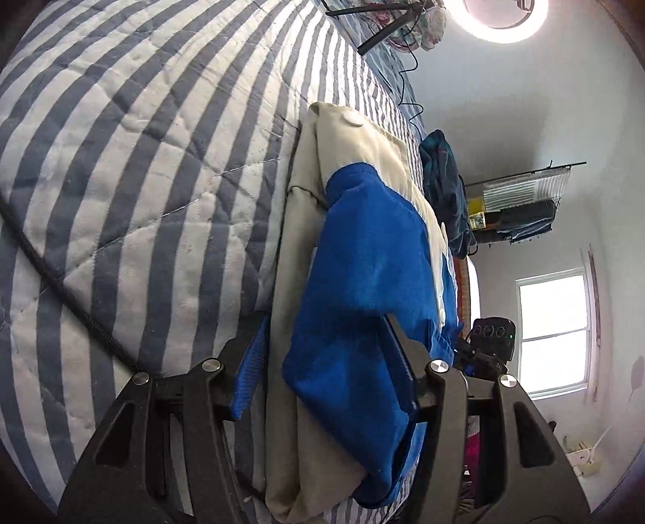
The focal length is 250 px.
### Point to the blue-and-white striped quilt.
(141, 181)

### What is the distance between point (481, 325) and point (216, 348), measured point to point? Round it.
0.43m

